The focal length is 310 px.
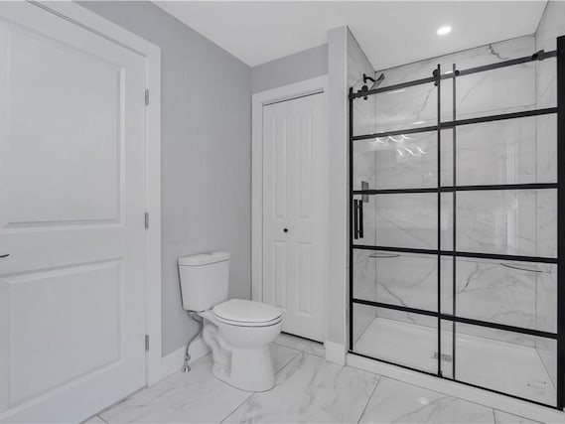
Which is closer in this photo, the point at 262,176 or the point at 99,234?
the point at 99,234

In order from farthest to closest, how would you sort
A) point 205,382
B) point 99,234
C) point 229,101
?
1. point 229,101
2. point 205,382
3. point 99,234

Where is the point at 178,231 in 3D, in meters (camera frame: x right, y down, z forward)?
(-0.69, 0.13, 2.03)

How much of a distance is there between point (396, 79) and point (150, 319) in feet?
9.01

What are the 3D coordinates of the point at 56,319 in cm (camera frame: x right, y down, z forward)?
(-108, 51, 144)

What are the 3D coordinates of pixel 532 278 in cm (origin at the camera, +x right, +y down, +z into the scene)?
(165, 44, 205)

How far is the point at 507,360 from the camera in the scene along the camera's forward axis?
2.05 meters

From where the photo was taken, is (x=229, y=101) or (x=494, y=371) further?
(x=229, y=101)

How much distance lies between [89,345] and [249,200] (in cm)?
155

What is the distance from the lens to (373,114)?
8.28ft

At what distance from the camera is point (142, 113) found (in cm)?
180

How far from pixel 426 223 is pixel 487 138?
714 mm

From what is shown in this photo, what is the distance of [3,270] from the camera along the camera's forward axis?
1.27 metres

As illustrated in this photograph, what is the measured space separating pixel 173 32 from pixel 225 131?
74cm

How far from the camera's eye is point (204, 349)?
7.35 feet

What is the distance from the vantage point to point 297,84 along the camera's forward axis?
2465 millimetres

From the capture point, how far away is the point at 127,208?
5.69 feet

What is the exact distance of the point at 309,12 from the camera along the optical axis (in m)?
1.99

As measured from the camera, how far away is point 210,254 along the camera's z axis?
7.18 ft

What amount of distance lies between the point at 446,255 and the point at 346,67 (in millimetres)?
1416

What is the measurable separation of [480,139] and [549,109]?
573mm

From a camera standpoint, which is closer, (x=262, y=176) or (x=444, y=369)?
(x=444, y=369)

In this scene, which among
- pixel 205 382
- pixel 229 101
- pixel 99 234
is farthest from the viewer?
pixel 229 101
